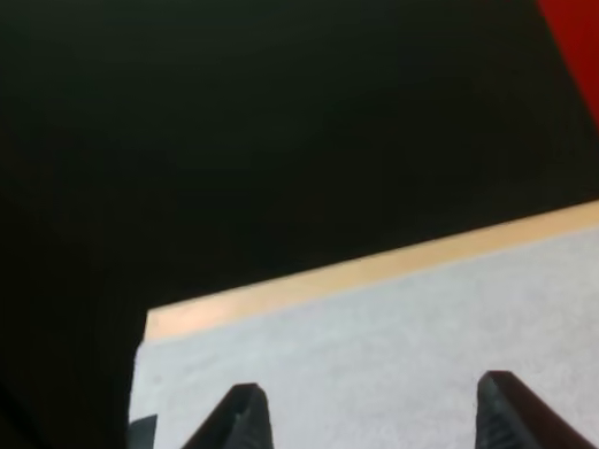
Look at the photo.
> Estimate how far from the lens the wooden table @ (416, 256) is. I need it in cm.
69.2 centimeters
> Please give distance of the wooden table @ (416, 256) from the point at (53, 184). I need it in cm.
51.7 centimeters
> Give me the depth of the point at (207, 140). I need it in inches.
36.6 inches
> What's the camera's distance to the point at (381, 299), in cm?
65.6 centimeters
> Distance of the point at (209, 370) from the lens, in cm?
64.2 centimeters
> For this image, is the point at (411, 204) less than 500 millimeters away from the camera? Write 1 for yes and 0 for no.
0
